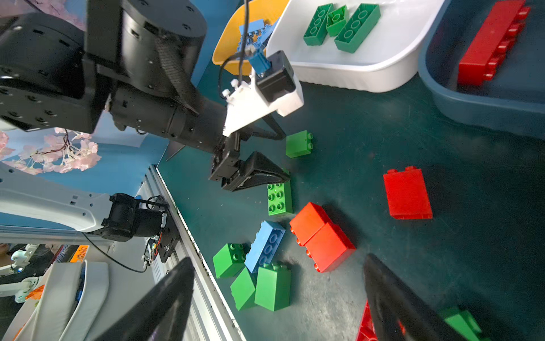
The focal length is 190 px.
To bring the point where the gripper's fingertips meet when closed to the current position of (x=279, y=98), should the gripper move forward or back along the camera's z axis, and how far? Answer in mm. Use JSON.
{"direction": "forward", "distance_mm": 92}

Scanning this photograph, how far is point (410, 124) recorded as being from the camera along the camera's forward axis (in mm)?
222

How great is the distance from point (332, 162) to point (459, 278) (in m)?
0.158

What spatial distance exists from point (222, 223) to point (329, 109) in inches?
10.91

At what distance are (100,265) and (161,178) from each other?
0.338m

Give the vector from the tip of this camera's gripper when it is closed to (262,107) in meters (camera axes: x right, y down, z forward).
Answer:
(-0.011, -0.097, 0.099)

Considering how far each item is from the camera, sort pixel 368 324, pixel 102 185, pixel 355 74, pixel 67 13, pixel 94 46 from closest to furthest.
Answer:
pixel 94 46 < pixel 368 324 < pixel 355 74 < pixel 67 13 < pixel 102 185

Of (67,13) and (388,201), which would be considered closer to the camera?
(388,201)

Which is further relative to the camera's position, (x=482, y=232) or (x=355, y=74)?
(x=355, y=74)

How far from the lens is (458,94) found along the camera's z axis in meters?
0.148

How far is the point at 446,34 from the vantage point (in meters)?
0.189

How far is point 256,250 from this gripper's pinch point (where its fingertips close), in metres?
0.184

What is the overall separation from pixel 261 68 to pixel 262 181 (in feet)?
0.456

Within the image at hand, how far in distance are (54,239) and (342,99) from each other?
938 mm

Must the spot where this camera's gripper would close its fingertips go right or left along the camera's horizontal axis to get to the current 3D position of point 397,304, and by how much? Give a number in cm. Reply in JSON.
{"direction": "right", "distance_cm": 4.5}

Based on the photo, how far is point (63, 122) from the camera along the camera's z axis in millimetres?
170

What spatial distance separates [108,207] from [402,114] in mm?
552

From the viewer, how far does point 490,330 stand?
0.471 ft

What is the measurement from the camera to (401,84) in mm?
234

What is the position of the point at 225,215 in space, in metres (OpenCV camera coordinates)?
(-0.093, 0.107, 0.372)

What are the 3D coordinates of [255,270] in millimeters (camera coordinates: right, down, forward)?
(-24, 145, 261)

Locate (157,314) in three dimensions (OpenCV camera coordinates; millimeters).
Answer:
(-42, 53, 68)

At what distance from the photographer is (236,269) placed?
298 mm

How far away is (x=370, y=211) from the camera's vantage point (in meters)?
0.219

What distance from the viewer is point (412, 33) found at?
0.254 metres

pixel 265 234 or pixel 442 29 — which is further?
pixel 265 234

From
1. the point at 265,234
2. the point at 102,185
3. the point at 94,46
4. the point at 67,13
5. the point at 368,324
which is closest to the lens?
the point at 94,46
